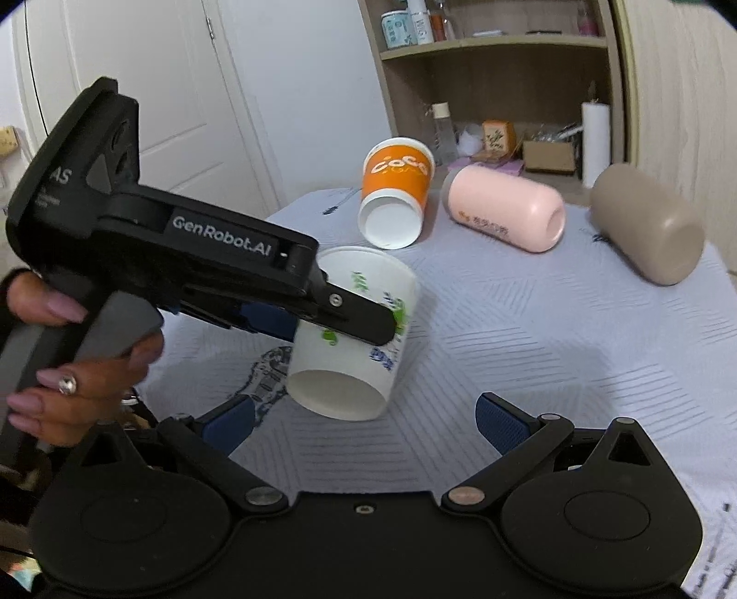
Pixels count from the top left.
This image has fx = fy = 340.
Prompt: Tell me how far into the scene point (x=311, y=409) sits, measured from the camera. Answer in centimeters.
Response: ~18 centimeters

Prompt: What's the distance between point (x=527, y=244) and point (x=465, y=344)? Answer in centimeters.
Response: ~12 centimeters

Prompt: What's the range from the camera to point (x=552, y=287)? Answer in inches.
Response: ~9 inches

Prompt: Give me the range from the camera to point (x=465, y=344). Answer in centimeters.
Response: ~21 centimeters

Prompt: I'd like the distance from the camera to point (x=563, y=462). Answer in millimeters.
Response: ~78 millimeters

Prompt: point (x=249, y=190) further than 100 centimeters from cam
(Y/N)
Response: Y

